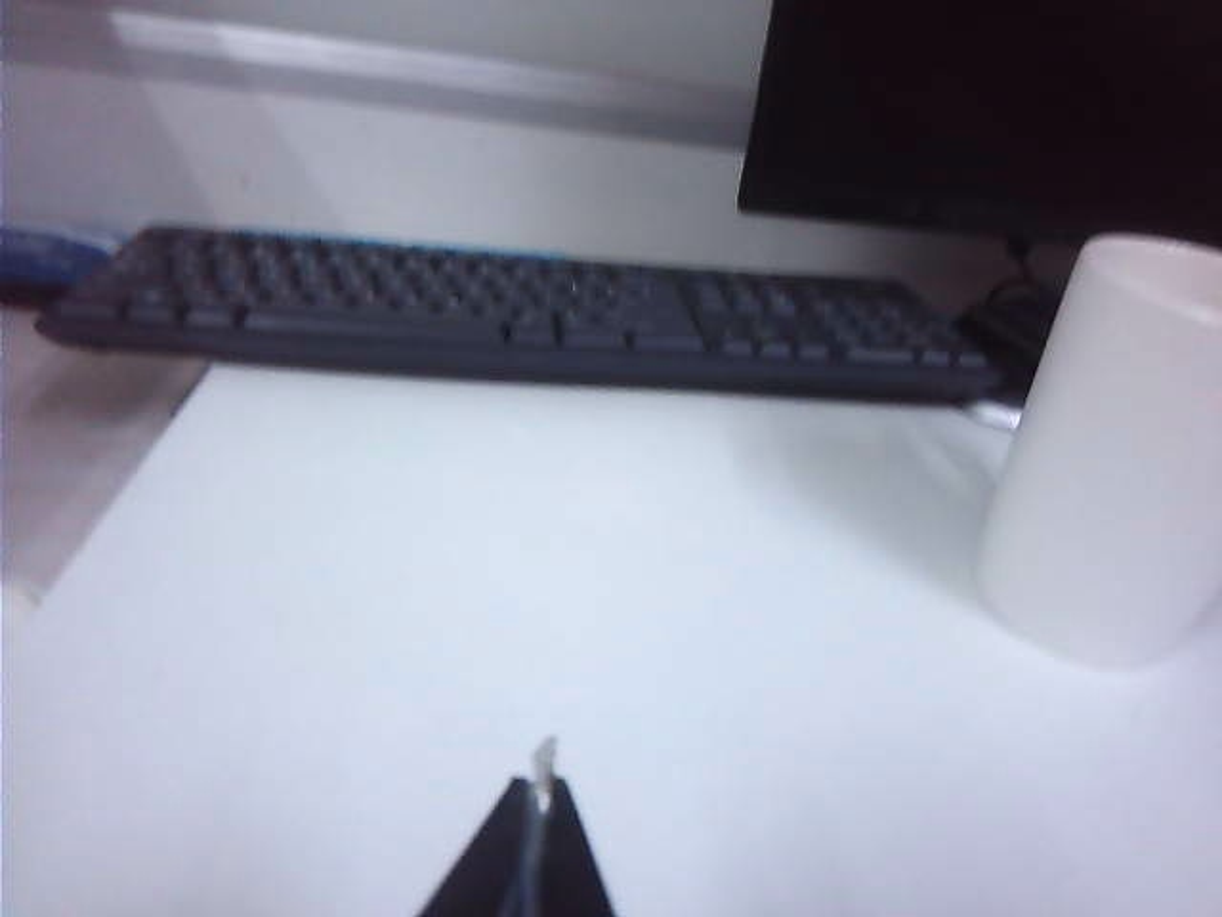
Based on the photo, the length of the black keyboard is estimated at 41.1 cm.
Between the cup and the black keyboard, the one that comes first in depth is the cup.
